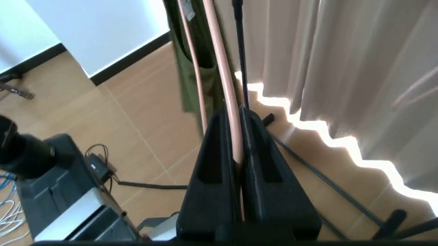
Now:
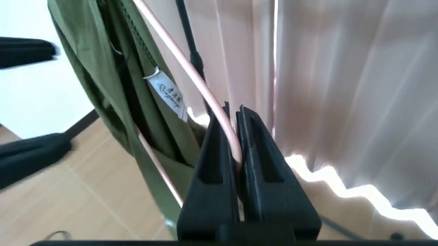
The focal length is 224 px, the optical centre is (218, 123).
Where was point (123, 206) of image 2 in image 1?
[153, 135]
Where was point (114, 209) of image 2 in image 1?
[145, 136]
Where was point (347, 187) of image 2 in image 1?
[364, 158]
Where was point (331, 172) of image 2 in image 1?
[352, 142]
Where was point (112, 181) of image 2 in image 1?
[147, 113]
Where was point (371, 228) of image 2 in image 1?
[376, 199]
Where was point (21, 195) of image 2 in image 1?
[74, 111]
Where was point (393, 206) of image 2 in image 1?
[405, 183]
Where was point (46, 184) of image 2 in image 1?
[93, 106]
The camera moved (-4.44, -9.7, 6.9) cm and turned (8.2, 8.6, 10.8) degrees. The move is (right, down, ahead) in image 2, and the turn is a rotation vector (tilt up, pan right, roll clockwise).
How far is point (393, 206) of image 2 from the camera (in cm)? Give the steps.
In image 1: (405, 183)
Lens distortion: small
Corrected for the turn = (405, 183) rotated by (-8.2, -8.6, -10.8) degrees = (369, 179)
Disparity in y = 179 - 206 = -27 px
Pixels from centre = 179 - 123 = 56 px
Depth = (focal length × move down - pixels from centre × move ahead) / disparity = (224 × (-9.7) - 56 × 6.9) / (-27) = (-2172.8 - 386.4) / (-27) = -2559.2 / (-27) = 94.8 cm
